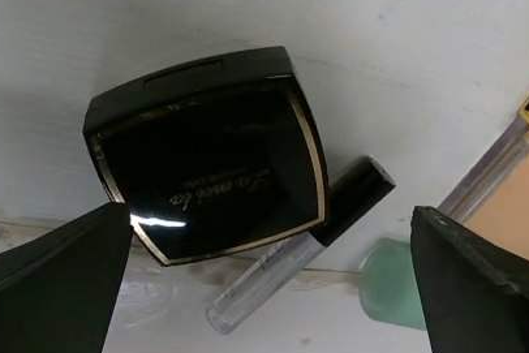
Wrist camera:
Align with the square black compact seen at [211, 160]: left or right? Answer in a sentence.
In the photo, the square black compact seen at [211, 160] is found to the left of the gripper.
